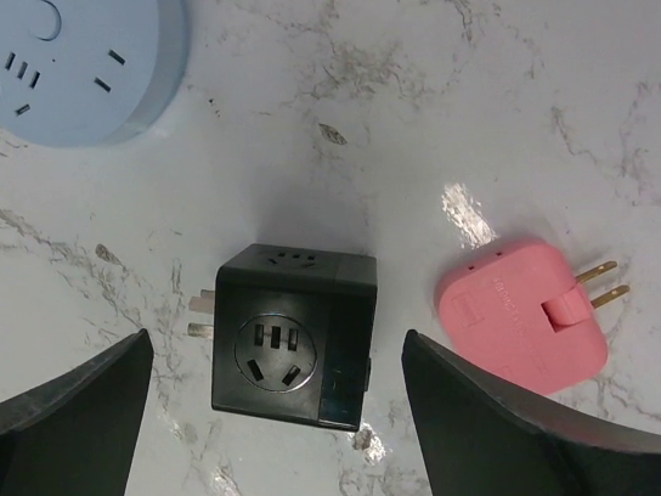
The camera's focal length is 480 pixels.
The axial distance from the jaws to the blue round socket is 11 cm.
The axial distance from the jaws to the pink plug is 4 cm.
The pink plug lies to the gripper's right.
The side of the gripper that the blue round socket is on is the left.
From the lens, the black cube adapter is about 17 cm away.
